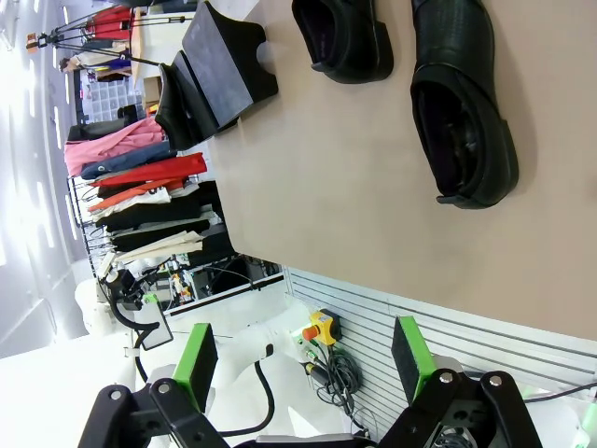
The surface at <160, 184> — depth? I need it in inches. Roughly 77.6 inches from the viewpoint.
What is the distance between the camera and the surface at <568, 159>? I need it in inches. Its depth is about 9.3 inches.
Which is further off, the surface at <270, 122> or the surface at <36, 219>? The surface at <36, 219> is further.
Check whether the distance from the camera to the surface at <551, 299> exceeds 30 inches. No.
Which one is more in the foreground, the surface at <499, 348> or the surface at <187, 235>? Pretty sure it's the surface at <499, 348>.
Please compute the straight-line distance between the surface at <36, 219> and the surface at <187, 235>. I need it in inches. Straight line: 141.9 inches.
